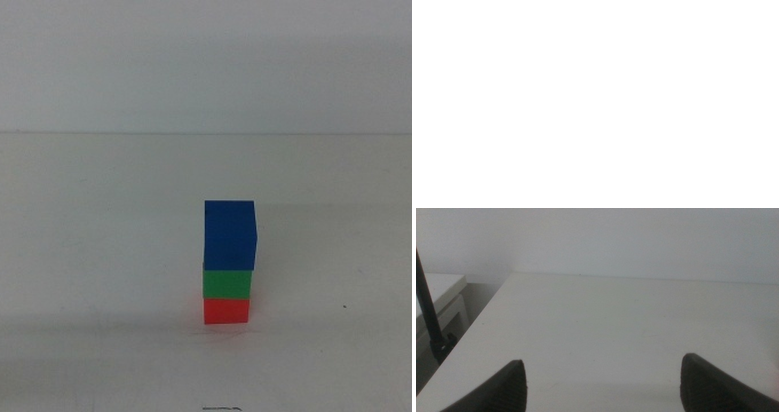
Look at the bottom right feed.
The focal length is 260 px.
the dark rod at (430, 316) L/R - left
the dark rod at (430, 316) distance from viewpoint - 420 millimetres
